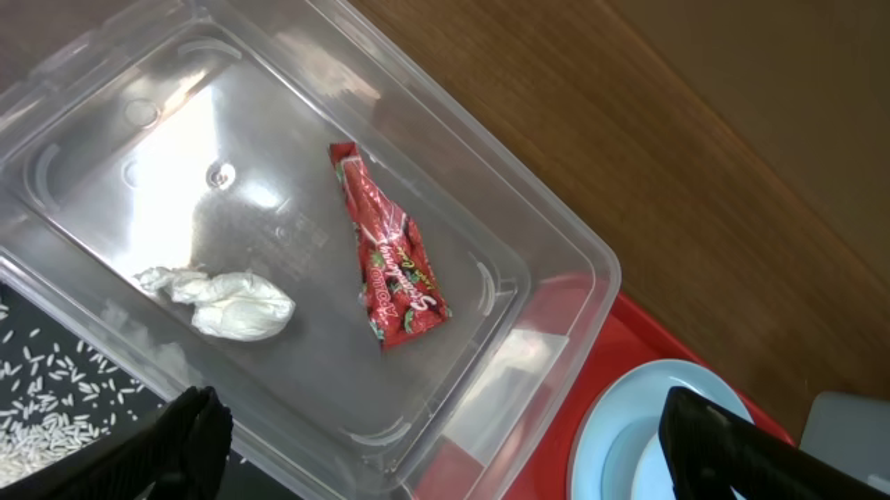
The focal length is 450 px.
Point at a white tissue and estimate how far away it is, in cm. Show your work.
Location: (242, 306)
Edge pixels: (212, 334), (215, 276)
Span in pixels = sqrt((215 - 212)**2 + (334 - 276)**2) = 58 px
True span ~ 3.2 cm
Depth = focal length * true span / span in pixels = 450 * 3.2 / 58 = 24.8 cm
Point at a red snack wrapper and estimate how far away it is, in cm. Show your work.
Location: (406, 304)
Edge pixels: (343, 143), (417, 335)
Span in pixels = sqrt((417 - 343)**2 + (335 - 143)**2) = 206 px
True span ~ 13.5 cm
Depth = focal length * true span / span in pixels = 450 * 13.5 / 206 = 29.5 cm
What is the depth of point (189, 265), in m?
0.271
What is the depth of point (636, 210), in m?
0.395
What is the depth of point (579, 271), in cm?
26.9
